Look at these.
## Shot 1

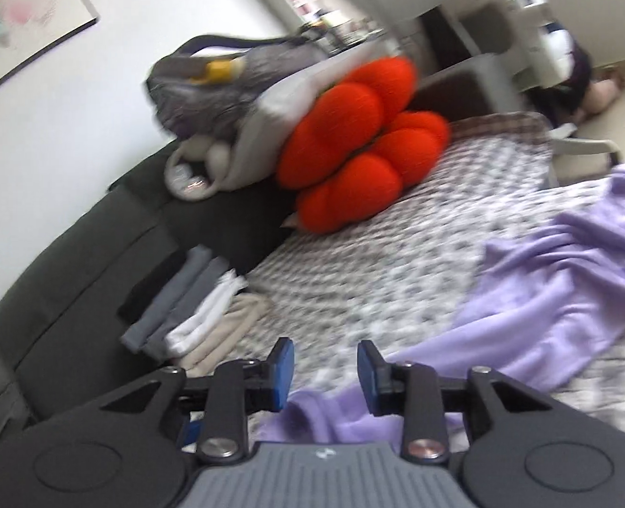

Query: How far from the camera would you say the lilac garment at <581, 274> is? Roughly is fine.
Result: 8 inches
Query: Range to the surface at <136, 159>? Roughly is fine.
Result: 37 inches
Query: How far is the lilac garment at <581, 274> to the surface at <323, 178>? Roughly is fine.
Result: 21 inches
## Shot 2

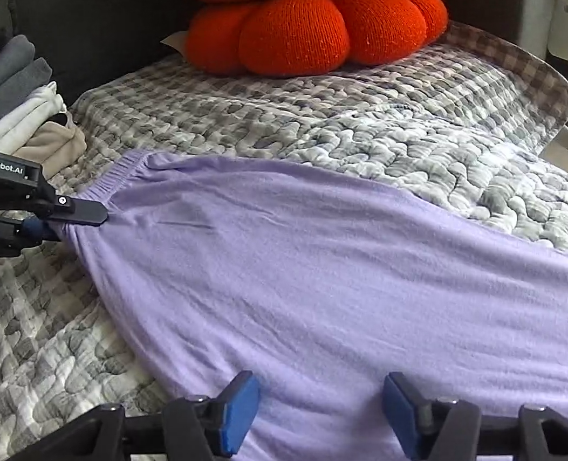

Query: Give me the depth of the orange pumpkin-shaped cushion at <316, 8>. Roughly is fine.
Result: 16 inches
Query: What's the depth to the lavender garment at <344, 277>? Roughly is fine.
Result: 8 inches
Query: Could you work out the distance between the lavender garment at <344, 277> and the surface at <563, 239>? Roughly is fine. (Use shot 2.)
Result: 5 inches
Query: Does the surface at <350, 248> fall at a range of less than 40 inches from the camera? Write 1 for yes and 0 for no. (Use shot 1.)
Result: 1
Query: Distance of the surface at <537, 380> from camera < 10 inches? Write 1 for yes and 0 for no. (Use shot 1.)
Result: 1
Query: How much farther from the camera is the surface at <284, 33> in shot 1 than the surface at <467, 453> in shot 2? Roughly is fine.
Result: 48 inches
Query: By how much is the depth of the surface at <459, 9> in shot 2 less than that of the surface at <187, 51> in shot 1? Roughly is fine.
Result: 7 inches
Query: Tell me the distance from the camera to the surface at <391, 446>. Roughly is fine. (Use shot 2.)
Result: 5 inches
